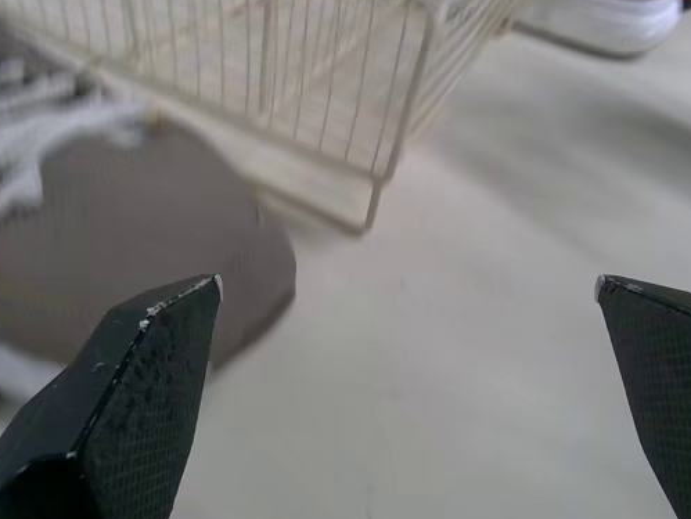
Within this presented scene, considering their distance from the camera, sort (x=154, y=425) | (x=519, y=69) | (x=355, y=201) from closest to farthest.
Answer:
(x=154, y=425)
(x=355, y=201)
(x=519, y=69)

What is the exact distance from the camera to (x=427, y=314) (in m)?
0.21

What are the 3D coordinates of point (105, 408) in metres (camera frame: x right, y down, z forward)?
(-0.026, 0.016, 0.060)

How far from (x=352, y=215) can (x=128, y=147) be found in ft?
0.33

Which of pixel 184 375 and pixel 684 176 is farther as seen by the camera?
pixel 684 176

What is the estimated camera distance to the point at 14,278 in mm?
142

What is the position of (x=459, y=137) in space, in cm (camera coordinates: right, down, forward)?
(6.0, -6.5, 28.6)

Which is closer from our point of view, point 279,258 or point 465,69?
point 279,258

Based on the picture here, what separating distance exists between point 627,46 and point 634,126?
83 mm

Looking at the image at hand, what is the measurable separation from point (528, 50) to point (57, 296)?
0.34m

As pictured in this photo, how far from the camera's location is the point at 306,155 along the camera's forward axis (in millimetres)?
252

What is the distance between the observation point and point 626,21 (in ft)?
1.17

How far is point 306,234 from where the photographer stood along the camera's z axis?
224mm

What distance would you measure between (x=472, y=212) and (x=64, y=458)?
0.22 meters

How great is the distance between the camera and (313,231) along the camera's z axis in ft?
0.74

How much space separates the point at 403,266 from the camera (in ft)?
0.73

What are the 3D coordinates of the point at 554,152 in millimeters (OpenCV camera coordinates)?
(114, -58, 294)

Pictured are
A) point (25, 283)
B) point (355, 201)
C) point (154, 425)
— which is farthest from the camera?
point (355, 201)

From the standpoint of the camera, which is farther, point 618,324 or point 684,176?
point 684,176

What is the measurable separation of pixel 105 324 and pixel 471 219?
198mm

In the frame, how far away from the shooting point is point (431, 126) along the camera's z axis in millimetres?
287

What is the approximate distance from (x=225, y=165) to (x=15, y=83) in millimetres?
65

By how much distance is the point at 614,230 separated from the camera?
26.0cm
